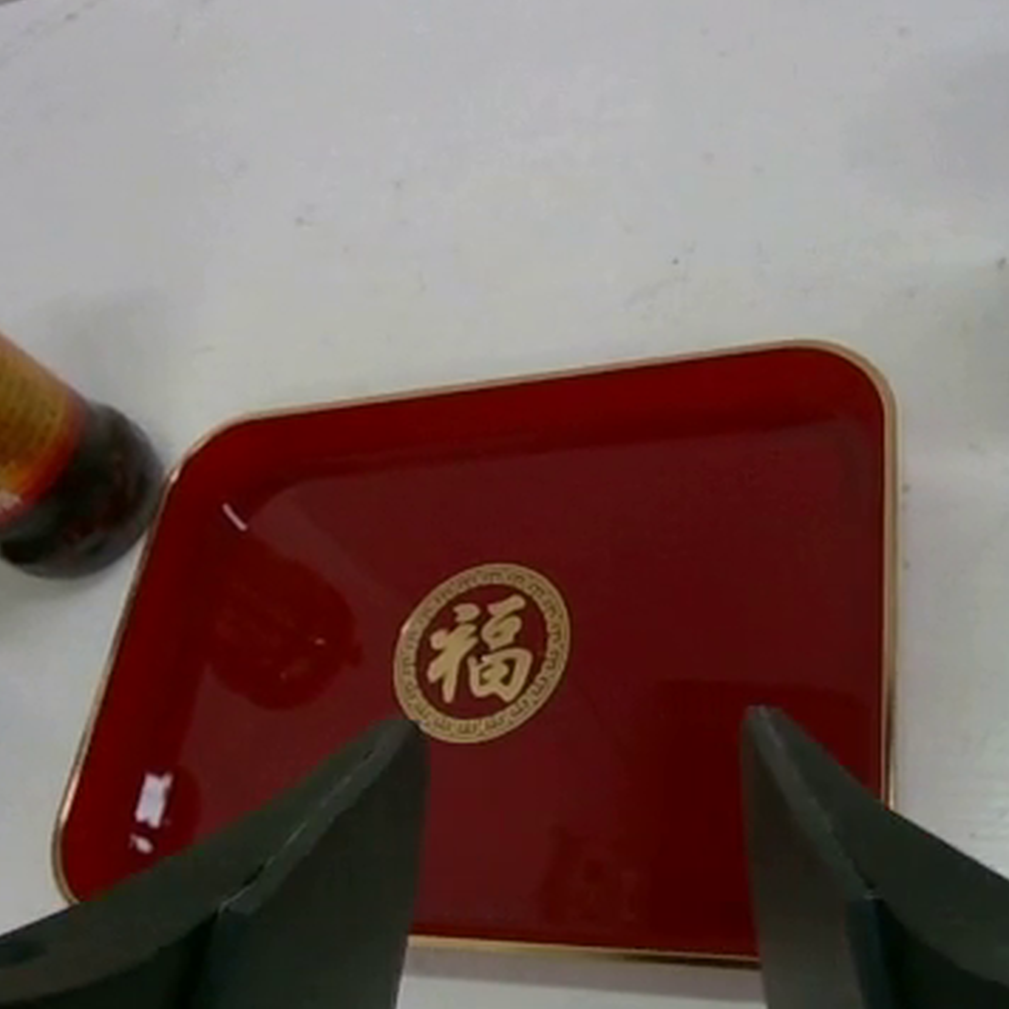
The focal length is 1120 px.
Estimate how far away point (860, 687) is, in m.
0.276
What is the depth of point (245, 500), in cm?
38.2
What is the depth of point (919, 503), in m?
0.297
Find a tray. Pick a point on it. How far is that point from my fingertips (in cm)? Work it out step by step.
Where the fingertips would meet: at (579, 738), depth ≈ 14.9 cm
Tray: at (576, 568), depth ≈ 32.2 cm
Ahead = object depth - fingertip depth = 32.2 - 14.9 = 17.3 cm
Right of the fingertips ≈ -0.7 cm
Down from the fingertips ≈ -2.7 cm
Total distance = √(ahead² + right² + down²) = √(17.3² + (-0.7)² + (-2.7)²) = 17.5 cm
